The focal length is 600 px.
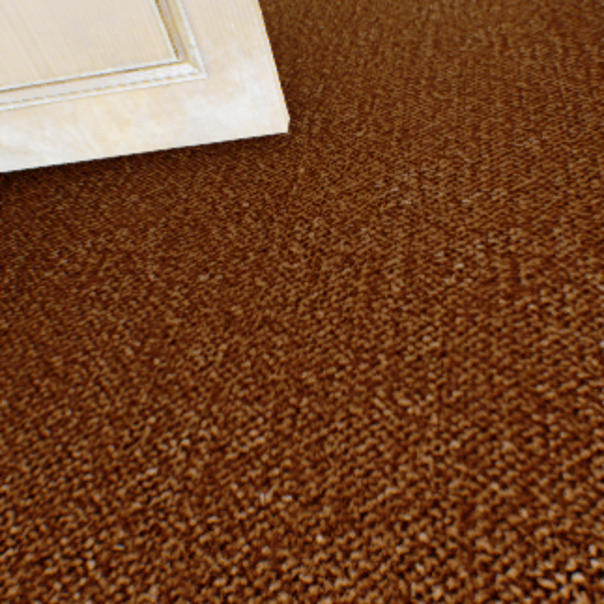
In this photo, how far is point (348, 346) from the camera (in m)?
1.34

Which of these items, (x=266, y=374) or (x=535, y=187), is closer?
(x=266, y=374)

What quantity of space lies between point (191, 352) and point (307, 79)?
1.18 meters

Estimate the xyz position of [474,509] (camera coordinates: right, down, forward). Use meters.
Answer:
(0.29, 0.34, 1.09)

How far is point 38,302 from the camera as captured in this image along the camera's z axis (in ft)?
5.40

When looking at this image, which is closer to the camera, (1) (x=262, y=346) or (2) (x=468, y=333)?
(2) (x=468, y=333)

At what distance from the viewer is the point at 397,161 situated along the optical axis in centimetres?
170

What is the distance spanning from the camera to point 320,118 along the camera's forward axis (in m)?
1.92

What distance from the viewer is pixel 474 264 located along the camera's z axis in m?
1.41

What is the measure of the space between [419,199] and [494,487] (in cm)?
76

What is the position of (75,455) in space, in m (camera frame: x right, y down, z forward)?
(-0.46, 0.30, 1.33)

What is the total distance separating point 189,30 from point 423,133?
2.50 ft

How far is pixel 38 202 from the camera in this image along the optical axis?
195cm

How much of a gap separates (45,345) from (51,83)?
86 centimetres

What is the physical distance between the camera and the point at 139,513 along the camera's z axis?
4.01 feet

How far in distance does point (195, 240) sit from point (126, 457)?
606 mm

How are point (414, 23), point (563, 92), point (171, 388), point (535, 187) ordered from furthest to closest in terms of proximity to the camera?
point (414, 23), point (563, 92), point (535, 187), point (171, 388)

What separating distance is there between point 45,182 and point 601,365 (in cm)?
175

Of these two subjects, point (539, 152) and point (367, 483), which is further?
point (539, 152)

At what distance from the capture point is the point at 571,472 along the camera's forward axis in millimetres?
1087

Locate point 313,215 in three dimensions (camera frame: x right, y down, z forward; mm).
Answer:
(32, -246, 1630)

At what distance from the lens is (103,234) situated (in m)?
1.77

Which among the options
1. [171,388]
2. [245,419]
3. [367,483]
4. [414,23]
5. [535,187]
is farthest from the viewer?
[414,23]
